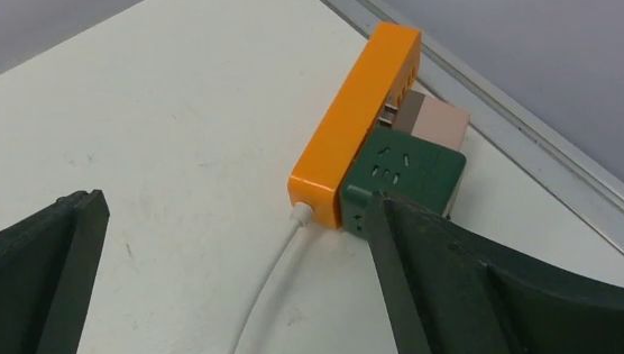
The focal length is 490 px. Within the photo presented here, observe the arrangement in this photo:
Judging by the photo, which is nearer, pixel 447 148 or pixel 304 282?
pixel 447 148

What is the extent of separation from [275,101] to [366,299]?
179 mm

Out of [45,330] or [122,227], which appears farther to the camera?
[122,227]

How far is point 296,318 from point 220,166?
132 mm

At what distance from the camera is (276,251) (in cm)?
33.3

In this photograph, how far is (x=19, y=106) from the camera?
441 mm

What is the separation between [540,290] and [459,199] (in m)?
0.273

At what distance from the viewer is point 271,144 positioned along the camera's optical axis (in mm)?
383

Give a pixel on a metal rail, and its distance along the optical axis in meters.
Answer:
(558, 166), 0.353 meters

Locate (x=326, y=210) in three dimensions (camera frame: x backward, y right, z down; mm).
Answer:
(-312, 8, 21)

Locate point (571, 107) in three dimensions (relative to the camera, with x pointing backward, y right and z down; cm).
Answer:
(-38.7, 19.1, -5.3)

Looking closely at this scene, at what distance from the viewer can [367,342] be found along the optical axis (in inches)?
11.76

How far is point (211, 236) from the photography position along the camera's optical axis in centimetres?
34.4

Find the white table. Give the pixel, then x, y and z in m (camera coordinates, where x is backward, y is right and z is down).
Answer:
(143, 119), at (-0.413, -0.149, -0.050)

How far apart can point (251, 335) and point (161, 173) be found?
0.488 ft

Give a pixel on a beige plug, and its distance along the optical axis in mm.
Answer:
[434,121], 320 mm

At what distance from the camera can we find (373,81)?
338mm

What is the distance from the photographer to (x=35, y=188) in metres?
0.383

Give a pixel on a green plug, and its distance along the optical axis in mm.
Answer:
(403, 173), 289 mm

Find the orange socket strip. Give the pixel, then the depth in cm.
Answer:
[356, 125], 31.8 cm

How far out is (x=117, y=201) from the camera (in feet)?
1.207

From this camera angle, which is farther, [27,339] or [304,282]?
[304,282]
